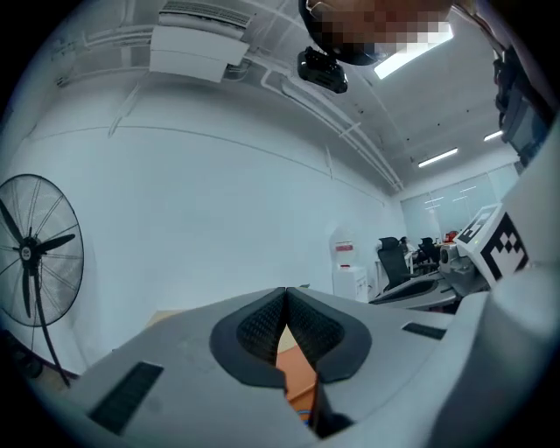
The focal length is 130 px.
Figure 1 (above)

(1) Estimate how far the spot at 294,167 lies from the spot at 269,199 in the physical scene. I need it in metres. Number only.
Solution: 0.53
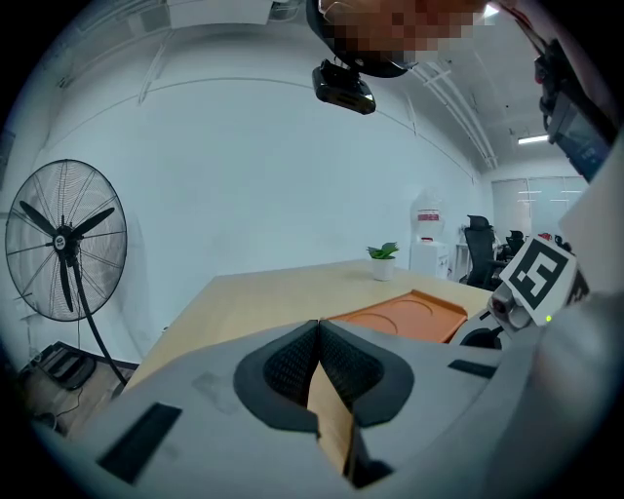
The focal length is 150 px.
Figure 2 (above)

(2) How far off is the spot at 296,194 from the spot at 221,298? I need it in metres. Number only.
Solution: 0.65
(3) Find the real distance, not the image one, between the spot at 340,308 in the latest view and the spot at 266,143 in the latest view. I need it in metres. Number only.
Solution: 0.90
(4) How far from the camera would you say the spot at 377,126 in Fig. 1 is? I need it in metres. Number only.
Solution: 2.19
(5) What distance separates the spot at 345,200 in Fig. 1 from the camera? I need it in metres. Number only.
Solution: 1.79
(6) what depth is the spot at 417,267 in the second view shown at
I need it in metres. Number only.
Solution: 1.14
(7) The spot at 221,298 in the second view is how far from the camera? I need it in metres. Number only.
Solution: 0.45
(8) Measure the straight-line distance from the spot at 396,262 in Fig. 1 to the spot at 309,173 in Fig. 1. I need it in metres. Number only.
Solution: 1.50
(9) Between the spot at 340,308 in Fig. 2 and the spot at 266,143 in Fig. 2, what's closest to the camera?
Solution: spot at 340,308 in Fig. 2
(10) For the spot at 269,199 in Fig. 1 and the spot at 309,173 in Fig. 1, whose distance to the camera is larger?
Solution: spot at 309,173 in Fig. 1
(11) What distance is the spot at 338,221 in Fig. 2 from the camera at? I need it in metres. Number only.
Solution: 0.93
